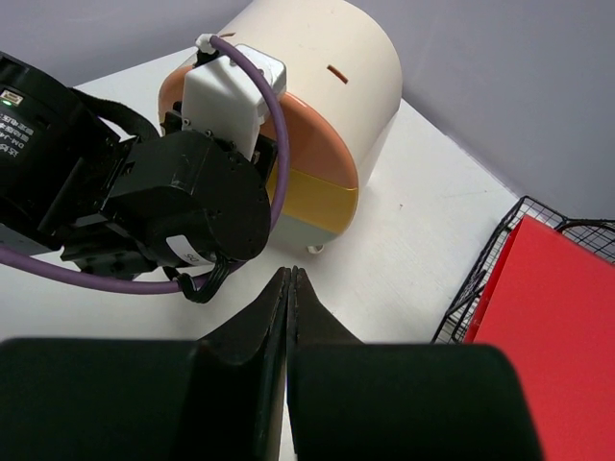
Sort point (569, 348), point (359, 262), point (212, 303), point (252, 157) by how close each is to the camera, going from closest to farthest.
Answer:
1. point (569, 348)
2. point (252, 157)
3. point (212, 303)
4. point (359, 262)

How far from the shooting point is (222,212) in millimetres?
181

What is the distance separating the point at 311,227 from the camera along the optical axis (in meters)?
0.42

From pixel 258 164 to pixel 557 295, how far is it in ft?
0.75

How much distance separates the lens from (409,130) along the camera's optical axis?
649mm

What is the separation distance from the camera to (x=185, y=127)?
282mm

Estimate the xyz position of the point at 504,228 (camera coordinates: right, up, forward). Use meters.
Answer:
(0.290, 0.012, 0.551)

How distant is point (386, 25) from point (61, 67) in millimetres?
578

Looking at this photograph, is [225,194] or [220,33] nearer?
[225,194]

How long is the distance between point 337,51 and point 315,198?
0.14 metres

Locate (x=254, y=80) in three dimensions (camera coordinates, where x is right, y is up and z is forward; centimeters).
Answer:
(-3.3, 9.7, 23.3)

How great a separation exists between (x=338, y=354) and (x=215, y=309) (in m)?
0.46

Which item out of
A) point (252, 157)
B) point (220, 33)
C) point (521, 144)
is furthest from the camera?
point (521, 144)

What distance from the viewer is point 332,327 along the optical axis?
0.09 meters

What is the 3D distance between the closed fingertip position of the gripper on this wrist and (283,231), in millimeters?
311

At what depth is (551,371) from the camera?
0.682 ft

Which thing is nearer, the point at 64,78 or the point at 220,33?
the point at 220,33

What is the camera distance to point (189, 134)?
0.18 metres

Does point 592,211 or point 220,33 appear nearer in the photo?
point 220,33

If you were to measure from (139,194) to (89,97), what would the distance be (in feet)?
0.28

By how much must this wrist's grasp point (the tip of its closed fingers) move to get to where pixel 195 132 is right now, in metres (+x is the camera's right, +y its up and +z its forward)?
(-0.047, 0.066, 0.030)

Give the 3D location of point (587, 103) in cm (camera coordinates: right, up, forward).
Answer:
(34.6, 16.5, 46.0)

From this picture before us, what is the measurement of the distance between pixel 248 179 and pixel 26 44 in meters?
0.65

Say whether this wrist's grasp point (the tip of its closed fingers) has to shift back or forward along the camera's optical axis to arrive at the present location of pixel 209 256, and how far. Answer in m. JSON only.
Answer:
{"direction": "forward", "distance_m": 0.040}

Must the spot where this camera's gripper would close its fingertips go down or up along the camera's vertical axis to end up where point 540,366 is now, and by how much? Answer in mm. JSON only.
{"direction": "down", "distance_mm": 57}

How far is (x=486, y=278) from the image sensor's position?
0.50 metres

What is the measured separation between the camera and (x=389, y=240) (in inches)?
20.96
